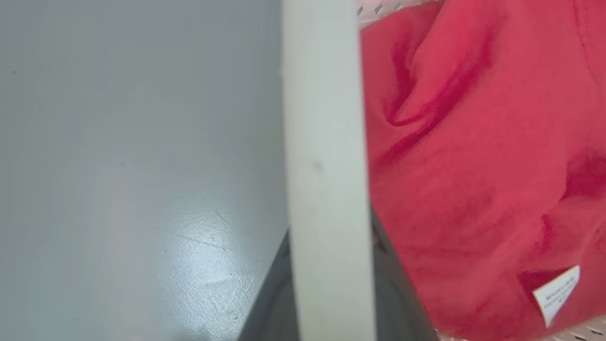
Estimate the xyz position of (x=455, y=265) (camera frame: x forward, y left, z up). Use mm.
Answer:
(141, -67, -42)

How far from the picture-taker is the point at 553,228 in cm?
13.7

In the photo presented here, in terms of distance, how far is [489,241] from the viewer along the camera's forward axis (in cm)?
13.4

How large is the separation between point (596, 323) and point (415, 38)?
18.1 centimetres

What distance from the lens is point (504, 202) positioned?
130 mm

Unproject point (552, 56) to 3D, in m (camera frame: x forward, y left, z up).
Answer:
(0.126, -0.105, 0.048)

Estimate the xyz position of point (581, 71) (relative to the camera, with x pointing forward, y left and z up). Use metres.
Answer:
(0.127, -0.121, 0.043)

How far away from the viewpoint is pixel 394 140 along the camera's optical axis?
0.14 meters

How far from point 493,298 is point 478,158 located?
7.4cm

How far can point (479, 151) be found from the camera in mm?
132

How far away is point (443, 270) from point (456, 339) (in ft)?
0.16

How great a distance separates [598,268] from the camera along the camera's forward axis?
16.0 cm

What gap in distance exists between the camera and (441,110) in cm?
13.9

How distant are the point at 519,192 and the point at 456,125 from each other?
3.8 cm

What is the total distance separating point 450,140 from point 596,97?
7.4cm

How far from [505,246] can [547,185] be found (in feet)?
0.10

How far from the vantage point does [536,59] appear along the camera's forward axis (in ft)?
0.41

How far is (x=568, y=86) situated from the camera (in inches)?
5.03
